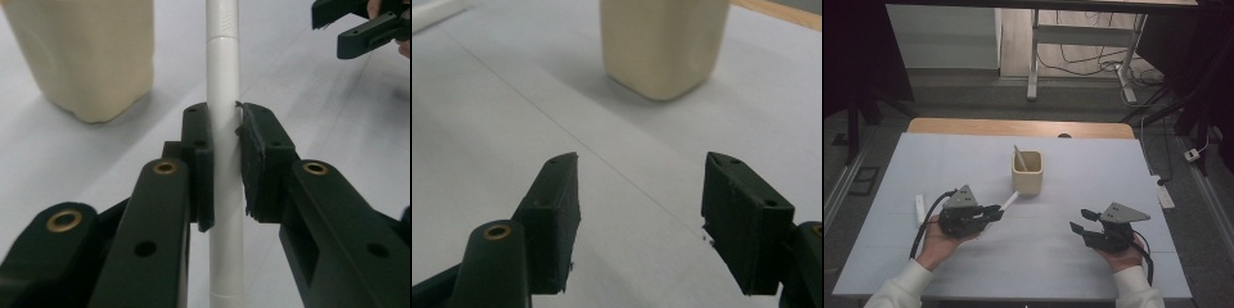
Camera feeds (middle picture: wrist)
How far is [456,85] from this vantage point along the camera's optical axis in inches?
11.32

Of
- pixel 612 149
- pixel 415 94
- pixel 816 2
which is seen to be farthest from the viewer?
pixel 816 2

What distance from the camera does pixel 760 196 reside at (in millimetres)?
74

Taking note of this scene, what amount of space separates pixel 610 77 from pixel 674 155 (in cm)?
11.1

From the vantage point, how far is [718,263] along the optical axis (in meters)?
0.165

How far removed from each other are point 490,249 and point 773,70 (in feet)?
1.001

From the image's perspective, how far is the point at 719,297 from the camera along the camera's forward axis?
0.152 metres

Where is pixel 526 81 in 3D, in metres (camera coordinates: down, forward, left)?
(-0.067, 0.290, 0.083)

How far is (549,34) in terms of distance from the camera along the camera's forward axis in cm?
35.6

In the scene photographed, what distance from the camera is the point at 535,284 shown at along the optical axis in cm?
7.4

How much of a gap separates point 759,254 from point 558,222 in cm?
4.7

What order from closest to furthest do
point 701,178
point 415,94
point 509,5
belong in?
point 701,178 → point 415,94 → point 509,5

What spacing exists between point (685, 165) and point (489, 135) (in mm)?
148

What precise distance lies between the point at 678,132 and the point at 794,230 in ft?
0.558

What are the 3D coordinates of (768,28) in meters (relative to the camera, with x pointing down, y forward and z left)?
(-0.141, 0.355, -0.170)

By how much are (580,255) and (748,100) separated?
188 millimetres

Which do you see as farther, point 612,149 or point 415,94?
point 415,94

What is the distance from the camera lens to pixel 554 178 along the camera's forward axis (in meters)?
0.084

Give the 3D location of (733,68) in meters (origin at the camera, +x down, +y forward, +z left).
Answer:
(-0.080, 0.297, -0.109)

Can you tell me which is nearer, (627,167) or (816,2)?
(627,167)

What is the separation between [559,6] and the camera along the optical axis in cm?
41.3

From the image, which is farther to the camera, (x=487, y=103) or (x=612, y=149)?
(x=487, y=103)

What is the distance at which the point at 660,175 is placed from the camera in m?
0.207
